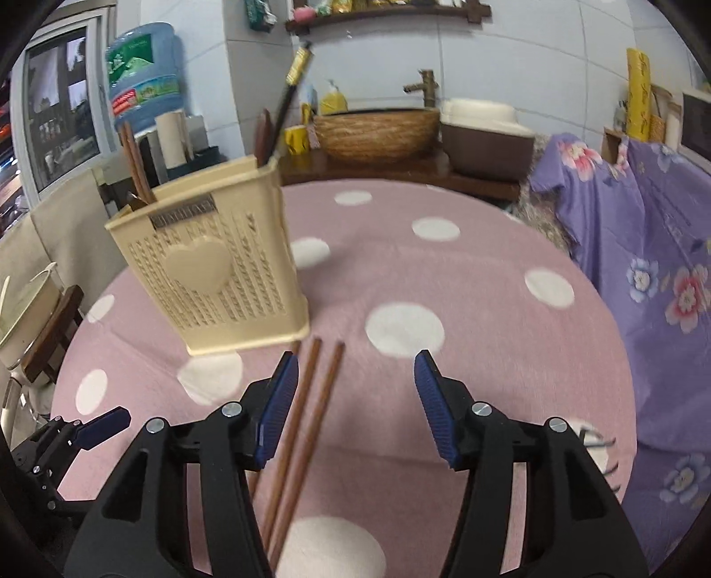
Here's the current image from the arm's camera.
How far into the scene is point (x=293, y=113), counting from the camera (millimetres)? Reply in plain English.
Close to 927 mm.

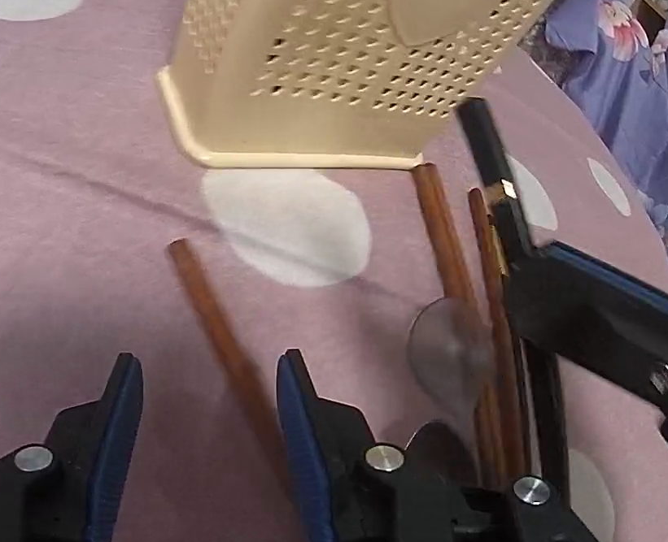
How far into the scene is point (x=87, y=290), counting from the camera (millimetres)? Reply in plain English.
Close to 134 mm.

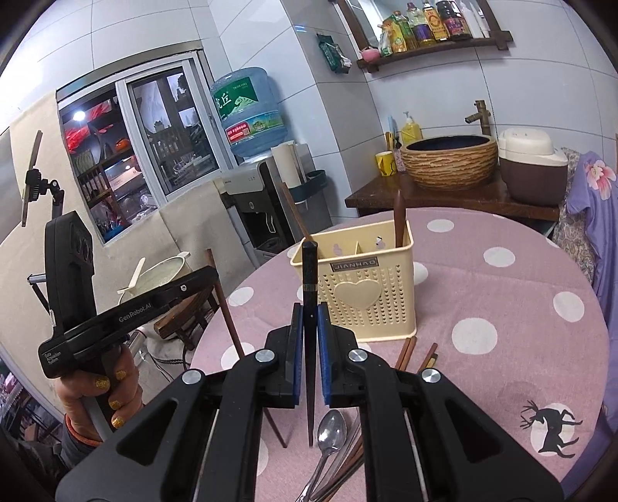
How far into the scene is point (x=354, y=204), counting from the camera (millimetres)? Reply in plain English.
Close to 898 mm.

